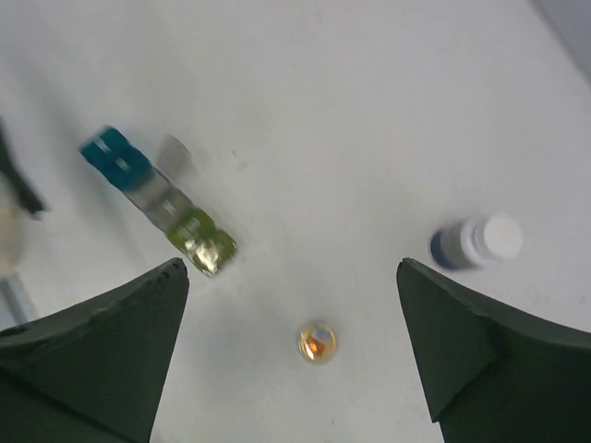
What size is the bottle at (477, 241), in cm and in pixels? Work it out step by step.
True size ≈ 9.1 cm
Edge pixels: (431, 254), (520, 230)
Apparent size = √((520 - 431)² + (254 - 230)²) = 92 px
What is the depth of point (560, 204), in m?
0.426
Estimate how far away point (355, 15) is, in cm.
44.1
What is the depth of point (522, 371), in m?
0.069
